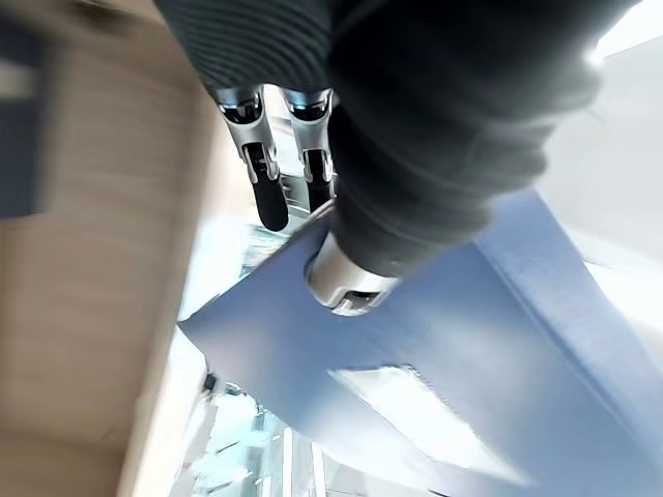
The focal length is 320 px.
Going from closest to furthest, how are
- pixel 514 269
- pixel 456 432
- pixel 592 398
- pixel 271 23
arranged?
1. pixel 271 23
2. pixel 514 269
3. pixel 592 398
4. pixel 456 432

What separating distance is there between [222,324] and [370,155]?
11.4 cm

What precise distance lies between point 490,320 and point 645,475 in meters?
0.132

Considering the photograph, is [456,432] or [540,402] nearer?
[540,402]

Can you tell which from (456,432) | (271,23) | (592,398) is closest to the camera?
(271,23)

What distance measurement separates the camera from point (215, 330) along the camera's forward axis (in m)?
0.153

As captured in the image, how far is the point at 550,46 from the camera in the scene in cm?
4.4

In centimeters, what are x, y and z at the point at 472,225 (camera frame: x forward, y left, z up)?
(7.1, -2.9, 0.9)

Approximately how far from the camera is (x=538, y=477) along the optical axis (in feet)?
0.570

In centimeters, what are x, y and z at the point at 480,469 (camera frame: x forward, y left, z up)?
(18.2, -7.9, -11.4)

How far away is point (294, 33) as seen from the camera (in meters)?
0.062

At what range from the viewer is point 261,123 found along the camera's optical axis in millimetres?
130

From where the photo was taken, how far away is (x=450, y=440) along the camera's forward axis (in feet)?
0.557

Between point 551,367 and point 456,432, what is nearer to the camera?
point 551,367

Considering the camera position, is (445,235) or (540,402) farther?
(540,402)

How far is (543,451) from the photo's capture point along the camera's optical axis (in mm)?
158

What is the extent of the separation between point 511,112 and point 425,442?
17.5cm

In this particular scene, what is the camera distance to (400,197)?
0.072 meters

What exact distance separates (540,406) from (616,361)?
3.4 cm

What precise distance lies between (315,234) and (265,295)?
1.53 inches

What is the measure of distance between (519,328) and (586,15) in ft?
0.311

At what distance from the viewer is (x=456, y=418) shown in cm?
15.9

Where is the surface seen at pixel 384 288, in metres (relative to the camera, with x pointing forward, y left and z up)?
(0.109, -0.015, -0.007)
